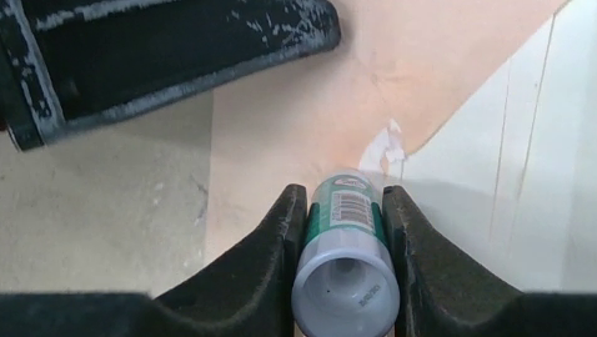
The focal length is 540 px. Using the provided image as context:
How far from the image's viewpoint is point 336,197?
0.133 metres

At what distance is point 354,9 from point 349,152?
1.71 inches

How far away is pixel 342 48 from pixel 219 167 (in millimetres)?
55

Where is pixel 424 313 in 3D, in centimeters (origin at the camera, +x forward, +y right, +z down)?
(8.5, 2.0, 2.3)

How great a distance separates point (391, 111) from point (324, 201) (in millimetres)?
43

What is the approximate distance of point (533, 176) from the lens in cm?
15.4

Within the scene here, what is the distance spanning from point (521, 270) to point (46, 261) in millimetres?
159

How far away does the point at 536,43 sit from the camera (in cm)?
14.9

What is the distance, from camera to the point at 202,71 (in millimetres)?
136

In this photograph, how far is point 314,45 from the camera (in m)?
0.150

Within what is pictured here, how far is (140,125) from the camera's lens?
183mm

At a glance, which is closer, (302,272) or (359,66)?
(302,272)

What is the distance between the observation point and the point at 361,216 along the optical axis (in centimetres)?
12.0

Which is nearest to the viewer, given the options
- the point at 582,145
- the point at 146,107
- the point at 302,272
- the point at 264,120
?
the point at 302,272

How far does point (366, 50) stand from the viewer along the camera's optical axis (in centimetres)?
16.0

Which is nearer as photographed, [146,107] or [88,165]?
[146,107]

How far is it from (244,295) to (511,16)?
0.113 m

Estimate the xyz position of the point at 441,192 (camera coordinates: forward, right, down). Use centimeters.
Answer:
(16.1, 4.3, 0.7)

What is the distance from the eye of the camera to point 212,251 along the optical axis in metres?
0.182

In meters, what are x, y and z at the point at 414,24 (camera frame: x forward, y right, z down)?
(0.156, 0.034, -0.043)

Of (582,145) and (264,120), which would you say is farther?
(264,120)

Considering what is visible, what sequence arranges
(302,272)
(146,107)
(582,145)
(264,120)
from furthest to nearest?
1. (264,120)
2. (582,145)
3. (146,107)
4. (302,272)
